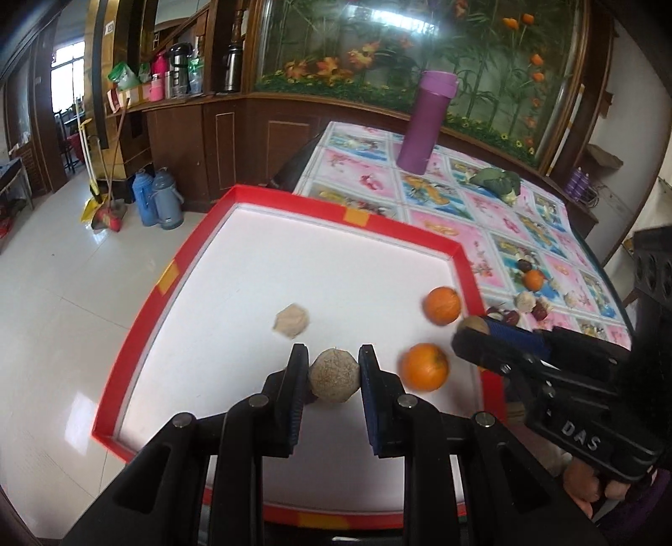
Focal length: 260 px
1. Does pixel (481, 395) or pixel (159, 397) sit farther from the camera?
Pixel (481, 395).
2. Need the farther of pixel (391, 94) and pixel (163, 298) from the camera.
Pixel (391, 94).
3. Pixel (348, 159) or pixel (196, 240), farther from camera?
Pixel (348, 159).
4. Give me the range from the camera to pixel (347, 88).
41.7 inches.
5. How far is pixel (196, 240) from pixel (348, 159)?
13.3 inches.
